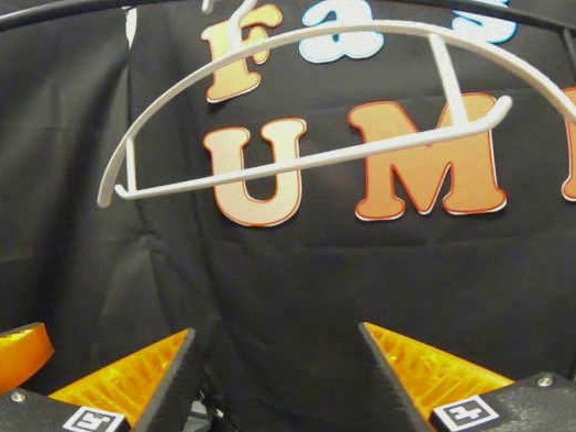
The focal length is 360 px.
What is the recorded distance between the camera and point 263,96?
0.960 m

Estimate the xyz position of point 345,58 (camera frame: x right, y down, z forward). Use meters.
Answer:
(0.161, -0.469, 0.844)

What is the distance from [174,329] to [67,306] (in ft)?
1.210

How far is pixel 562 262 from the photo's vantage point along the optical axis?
678 mm

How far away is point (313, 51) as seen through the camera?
0.878 metres

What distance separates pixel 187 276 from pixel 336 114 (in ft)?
2.358

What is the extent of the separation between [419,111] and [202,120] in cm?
65.8

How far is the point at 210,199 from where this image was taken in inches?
41.34

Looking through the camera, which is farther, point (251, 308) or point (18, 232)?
point (251, 308)

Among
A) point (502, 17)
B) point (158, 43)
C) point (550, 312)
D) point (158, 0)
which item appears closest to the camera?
point (158, 0)

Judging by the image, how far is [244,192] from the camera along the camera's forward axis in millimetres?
995

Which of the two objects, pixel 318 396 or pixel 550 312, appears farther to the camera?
pixel 318 396

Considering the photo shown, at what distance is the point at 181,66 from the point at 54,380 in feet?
4.025

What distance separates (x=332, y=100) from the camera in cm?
87.9

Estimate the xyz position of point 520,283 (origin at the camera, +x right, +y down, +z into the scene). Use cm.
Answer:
(57.0, 21.0, 72.4)

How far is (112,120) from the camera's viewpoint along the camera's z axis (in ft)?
3.374

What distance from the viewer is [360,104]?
0.851 metres

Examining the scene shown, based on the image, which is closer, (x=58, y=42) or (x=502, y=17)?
(x=502, y=17)

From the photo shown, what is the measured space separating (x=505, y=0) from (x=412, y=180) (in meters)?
0.619

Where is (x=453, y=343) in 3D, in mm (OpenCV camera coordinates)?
(428, 391, 799)

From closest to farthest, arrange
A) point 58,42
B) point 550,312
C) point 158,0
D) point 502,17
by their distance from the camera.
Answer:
point 158,0 < point 502,17 < point 550,312 < point 58,42

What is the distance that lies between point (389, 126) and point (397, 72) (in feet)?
0.550

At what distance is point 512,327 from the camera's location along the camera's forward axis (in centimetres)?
73.7
